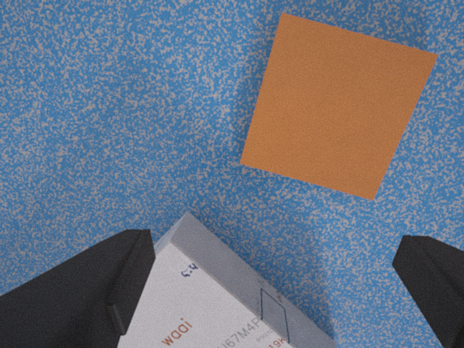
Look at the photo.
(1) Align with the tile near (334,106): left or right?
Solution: right
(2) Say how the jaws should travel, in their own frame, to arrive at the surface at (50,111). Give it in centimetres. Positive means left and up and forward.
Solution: 11.0, 2.5, 6.6
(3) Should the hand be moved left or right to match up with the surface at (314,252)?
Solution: right
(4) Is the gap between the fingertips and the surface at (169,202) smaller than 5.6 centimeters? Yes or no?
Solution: no
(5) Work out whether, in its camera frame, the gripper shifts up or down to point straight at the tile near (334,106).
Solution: up
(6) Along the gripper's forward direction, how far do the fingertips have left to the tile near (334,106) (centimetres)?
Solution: 5.4
